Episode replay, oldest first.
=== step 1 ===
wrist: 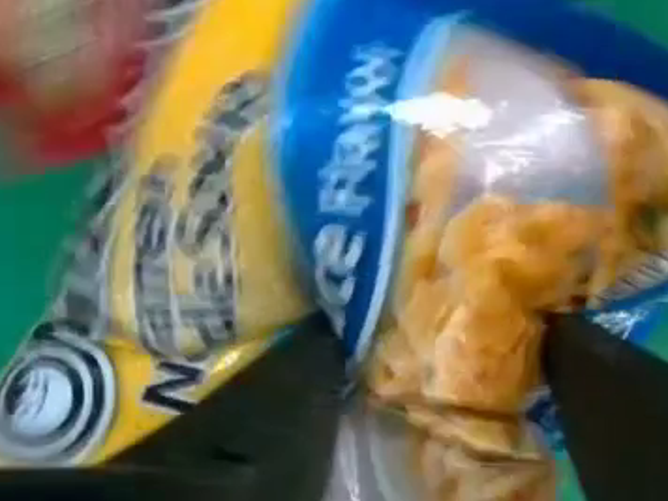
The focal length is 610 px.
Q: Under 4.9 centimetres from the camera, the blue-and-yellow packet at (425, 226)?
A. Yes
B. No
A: B.
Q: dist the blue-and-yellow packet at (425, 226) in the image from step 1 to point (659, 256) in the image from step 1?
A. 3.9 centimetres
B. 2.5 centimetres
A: A.
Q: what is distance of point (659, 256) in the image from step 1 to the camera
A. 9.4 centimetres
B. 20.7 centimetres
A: A.
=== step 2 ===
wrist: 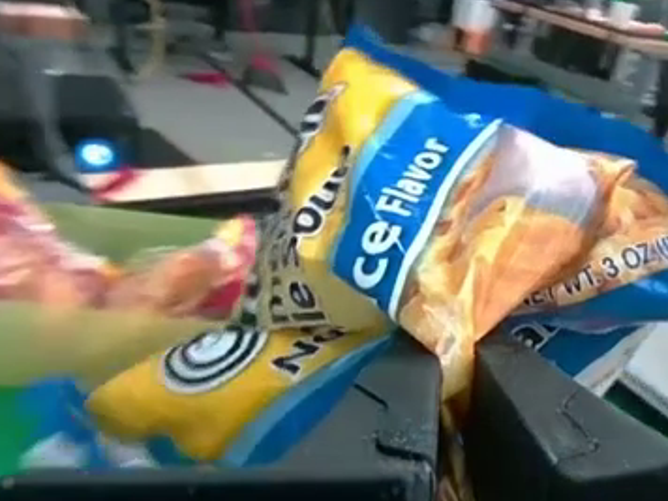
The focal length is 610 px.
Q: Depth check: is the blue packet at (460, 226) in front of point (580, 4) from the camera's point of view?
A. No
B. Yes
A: B.
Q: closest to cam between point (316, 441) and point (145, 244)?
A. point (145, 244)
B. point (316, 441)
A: B.
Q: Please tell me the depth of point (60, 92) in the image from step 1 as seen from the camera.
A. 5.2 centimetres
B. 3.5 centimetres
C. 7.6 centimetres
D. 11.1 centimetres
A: D.
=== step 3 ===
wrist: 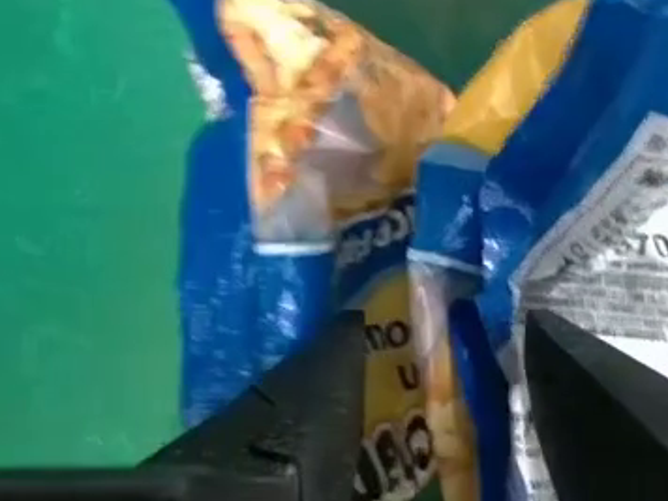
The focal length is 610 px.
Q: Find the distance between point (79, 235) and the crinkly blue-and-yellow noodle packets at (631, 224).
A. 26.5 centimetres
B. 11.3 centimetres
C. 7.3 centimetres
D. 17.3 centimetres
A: D.
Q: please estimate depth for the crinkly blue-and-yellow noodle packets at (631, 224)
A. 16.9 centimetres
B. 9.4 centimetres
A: B.
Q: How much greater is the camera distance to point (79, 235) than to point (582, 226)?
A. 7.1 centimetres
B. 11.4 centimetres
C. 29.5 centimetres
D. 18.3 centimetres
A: B.
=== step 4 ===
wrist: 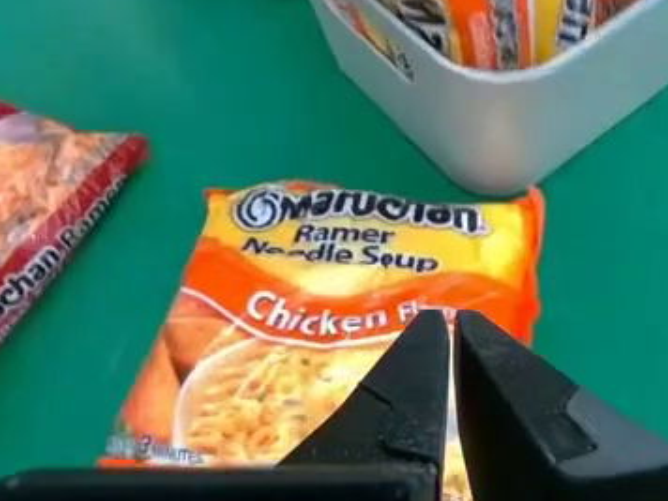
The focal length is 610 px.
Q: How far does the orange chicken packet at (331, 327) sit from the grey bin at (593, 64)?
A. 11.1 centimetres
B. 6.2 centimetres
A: A.
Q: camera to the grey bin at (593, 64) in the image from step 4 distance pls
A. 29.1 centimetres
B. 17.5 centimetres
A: B.
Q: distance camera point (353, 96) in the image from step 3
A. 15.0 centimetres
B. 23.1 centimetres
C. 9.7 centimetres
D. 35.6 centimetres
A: C.
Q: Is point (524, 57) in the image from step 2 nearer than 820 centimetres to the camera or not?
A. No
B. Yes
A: B.
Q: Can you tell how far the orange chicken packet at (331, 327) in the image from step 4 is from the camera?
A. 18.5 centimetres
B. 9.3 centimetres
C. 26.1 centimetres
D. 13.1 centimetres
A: A.
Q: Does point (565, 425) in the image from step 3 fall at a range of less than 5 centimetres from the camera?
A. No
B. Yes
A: A.
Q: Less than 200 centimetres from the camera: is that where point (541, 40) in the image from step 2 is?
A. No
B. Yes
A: A.
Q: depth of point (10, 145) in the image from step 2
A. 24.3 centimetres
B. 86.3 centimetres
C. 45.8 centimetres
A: C.
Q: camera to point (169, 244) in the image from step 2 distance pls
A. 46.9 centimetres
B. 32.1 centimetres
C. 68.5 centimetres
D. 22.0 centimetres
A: A.
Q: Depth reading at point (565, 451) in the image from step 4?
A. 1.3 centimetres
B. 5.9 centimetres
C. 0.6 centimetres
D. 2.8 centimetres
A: B.
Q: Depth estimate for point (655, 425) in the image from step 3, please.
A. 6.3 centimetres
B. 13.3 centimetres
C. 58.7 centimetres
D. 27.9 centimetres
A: A.
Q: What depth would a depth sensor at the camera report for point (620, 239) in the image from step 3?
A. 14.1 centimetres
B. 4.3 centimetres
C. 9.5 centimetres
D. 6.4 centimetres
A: C.
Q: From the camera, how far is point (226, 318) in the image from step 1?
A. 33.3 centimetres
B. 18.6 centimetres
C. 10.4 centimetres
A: C.
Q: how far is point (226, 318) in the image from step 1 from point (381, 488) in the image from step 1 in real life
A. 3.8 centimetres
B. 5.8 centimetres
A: A.
